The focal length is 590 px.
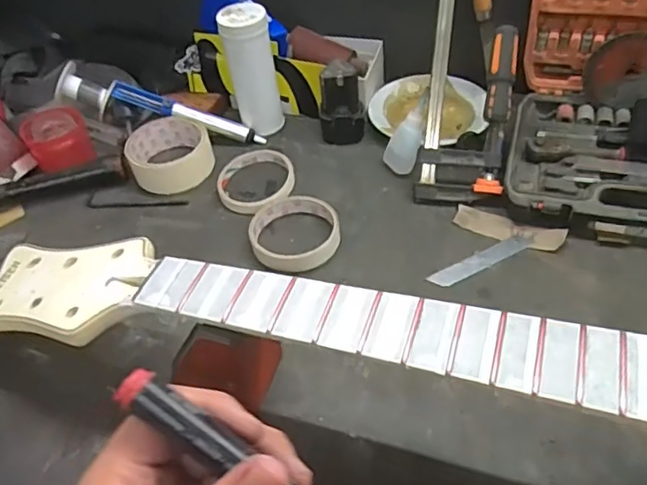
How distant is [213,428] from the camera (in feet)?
0.823

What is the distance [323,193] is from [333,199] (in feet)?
0.048

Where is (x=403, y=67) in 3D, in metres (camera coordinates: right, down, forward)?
(0.097, -0.213, 0.716)

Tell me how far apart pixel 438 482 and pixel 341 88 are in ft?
1.290

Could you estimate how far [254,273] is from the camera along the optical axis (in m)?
0.391

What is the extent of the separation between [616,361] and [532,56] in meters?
0.418

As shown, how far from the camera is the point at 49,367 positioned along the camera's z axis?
1.549 ft

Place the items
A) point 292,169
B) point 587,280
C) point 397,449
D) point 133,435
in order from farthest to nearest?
1. point 292,169
2. point 587,280
3. point 397,449
4. point 133,435

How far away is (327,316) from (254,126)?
365mm

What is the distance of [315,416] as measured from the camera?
42.9 cm

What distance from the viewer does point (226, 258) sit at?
545mm

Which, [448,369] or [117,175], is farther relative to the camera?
[117,175]

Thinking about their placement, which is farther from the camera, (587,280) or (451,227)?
(451,227)

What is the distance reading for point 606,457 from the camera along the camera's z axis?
376 mm

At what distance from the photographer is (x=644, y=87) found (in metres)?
0.592

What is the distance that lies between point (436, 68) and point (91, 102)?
0.404m

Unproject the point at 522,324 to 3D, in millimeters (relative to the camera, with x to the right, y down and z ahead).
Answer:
(114, 47, 335)

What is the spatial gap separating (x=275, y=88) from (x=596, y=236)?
1.210 ft

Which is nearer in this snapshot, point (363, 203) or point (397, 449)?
point (397, 449)

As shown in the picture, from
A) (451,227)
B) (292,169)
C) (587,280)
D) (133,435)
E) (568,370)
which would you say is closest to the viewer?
(133,435)

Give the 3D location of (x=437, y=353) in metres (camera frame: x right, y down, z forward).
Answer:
(0.064, 0.062, 0.328)

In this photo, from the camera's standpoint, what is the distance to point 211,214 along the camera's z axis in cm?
59.2

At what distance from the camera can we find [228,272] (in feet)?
1.300
